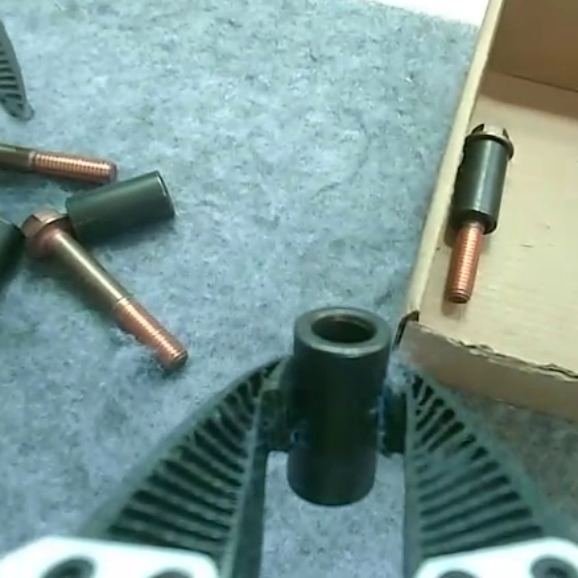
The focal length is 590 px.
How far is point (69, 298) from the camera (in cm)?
21.2
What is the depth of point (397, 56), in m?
0.277
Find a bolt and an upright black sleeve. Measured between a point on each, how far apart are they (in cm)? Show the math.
Bolt: at (24, 157), depth ~ 22.6 cm
Upright black sleeve: at (334, 400), depth ~ 11.5 cm
Offset in the image plane ~ 14.0 cm
Depth offset = 22.6 - 11.5 = 11.1 cm
Distance = sqrt(offset in the image plane**2 + depth offset**2) = sqrt(14.0**2 + 11.1**2) = 17.9 cm
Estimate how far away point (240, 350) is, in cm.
20.8
